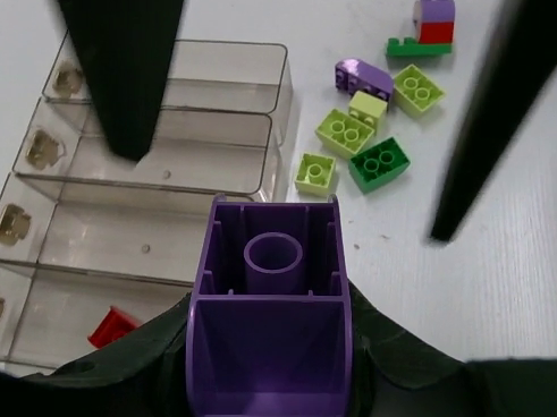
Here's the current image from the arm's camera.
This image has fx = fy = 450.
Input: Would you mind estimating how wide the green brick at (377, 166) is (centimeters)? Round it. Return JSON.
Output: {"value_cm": 5}
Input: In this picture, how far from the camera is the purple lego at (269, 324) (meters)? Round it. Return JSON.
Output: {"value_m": 0.09}
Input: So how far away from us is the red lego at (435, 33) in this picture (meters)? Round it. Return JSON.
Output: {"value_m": 0.43}
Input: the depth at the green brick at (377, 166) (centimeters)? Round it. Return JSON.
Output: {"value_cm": 40}
